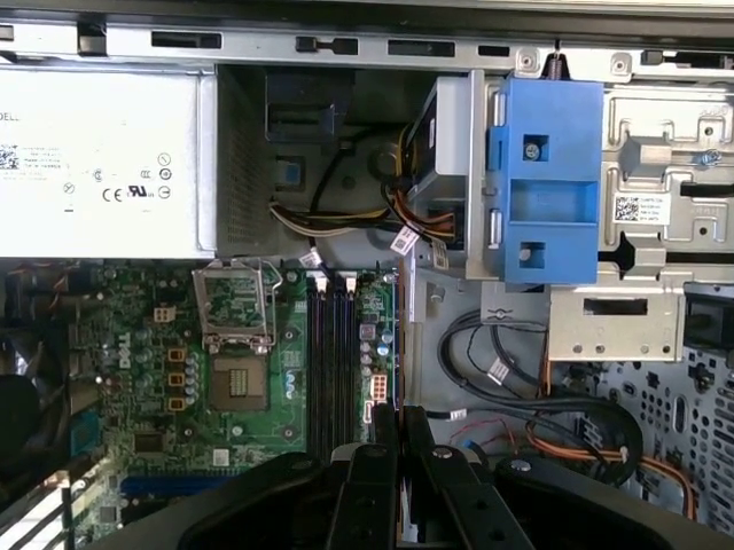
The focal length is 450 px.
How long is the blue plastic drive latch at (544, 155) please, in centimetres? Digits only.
8.1
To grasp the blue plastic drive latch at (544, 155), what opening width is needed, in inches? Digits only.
1.7
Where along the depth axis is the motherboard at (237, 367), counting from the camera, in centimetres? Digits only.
33.5
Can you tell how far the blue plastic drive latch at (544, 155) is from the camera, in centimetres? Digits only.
18.3
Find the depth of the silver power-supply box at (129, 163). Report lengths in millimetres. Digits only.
187
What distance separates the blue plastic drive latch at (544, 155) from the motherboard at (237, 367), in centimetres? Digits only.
25.4
